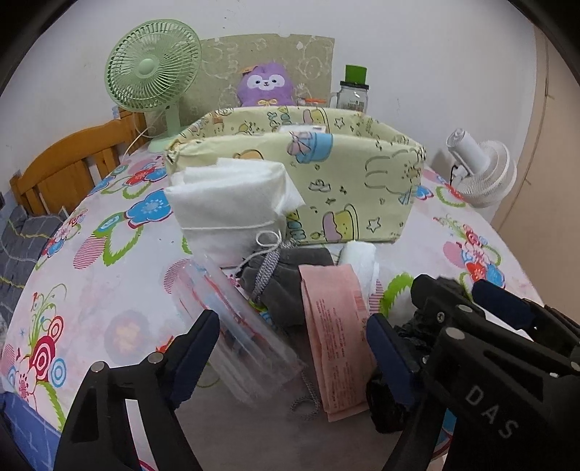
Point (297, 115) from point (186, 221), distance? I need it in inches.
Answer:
Roughly 7.8 in in a straight line.
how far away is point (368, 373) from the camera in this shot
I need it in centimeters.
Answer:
Close to 10.5 cm.
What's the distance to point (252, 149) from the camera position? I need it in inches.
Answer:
Estimated at 4.9 in.
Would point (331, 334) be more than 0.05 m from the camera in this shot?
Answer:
Yes.
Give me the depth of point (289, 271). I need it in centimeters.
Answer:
About 13.3 cm from the camera.
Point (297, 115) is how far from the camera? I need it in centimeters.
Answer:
Estimated at 23.6 cm.
